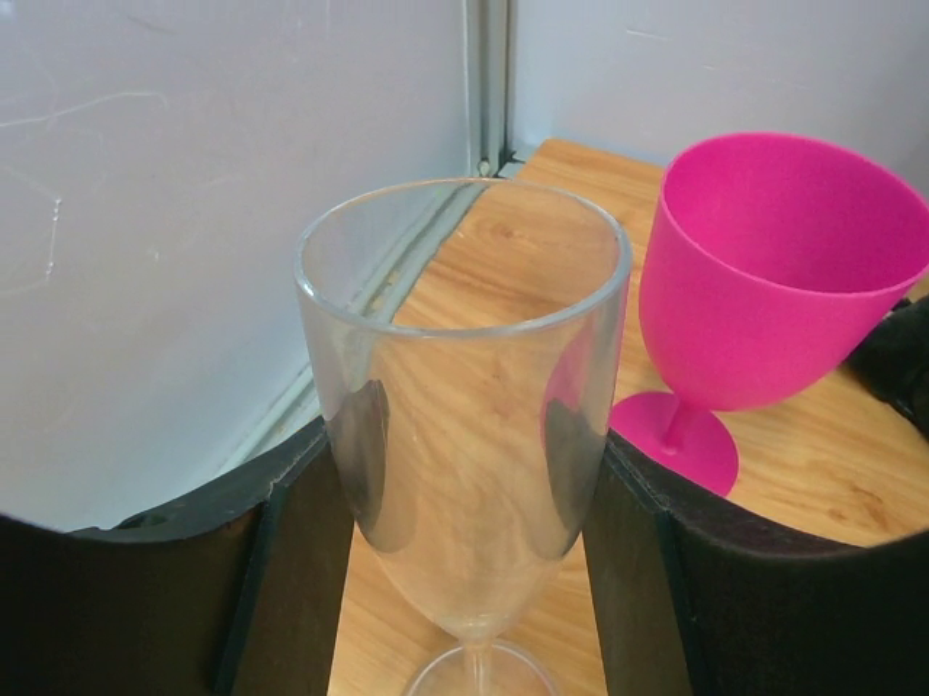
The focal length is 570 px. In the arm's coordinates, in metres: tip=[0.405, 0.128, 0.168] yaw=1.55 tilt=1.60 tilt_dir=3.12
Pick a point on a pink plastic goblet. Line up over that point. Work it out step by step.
Pink plastic goblet: at (788, 239)
Where the gripper would land: (478, 608)
Error right in the picture ≈ 0.124 m
Error up in the picture ≈ 0.099 m
Picture right, in the arm's axes = (cos(yaw), sin(yaw)) = (cos(1.55), sin(1.55)) = (0.021, 1.000)
Picture up, in the arm's axes = (-sin(yaw), cos(yaw)) = (-1.000, 0.021)
Move = error right · picture right + error up · picture up = 0.124 · (0.021, 1.000) + 0.099 · (-1.000, 0.021) = (-0.096, 0.126) m
Target = tip + move = (0.405, 0.128) + (-0.096, 0.126) = (0.309, 0.254) m
Length of the move = √((-0.096)² + 0.126²) = 0.158 m
Lined up before moving (within 0.02 m)? 0.158 ≥ 0.02, so no
